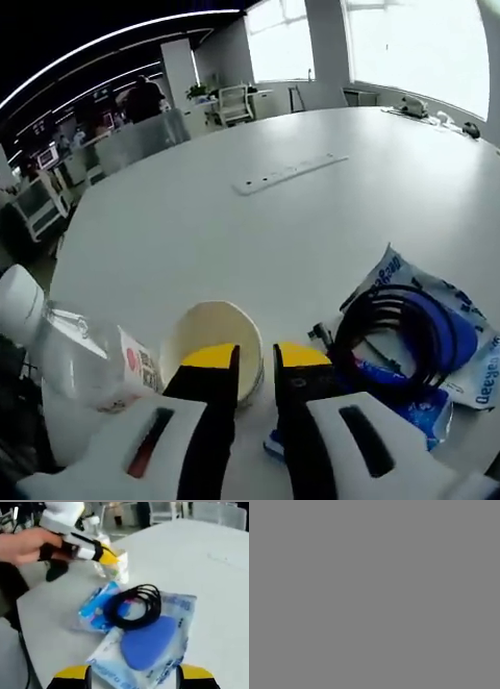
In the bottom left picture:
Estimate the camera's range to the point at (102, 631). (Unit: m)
~0.241 m
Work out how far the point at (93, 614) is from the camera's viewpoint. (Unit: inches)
~10.6 in
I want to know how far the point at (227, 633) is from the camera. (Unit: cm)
~20.2 cm
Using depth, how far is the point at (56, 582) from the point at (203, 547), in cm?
~56.3 cm
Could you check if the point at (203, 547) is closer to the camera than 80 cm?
yes
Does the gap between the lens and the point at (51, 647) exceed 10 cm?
yes
